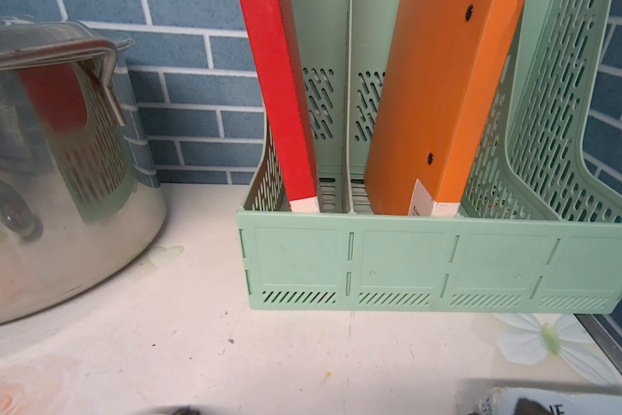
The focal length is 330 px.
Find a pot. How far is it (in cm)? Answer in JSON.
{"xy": [18, 207], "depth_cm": 23.0}
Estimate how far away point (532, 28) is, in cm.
38.5
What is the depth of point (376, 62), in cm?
38.8
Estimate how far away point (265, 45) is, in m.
0.178
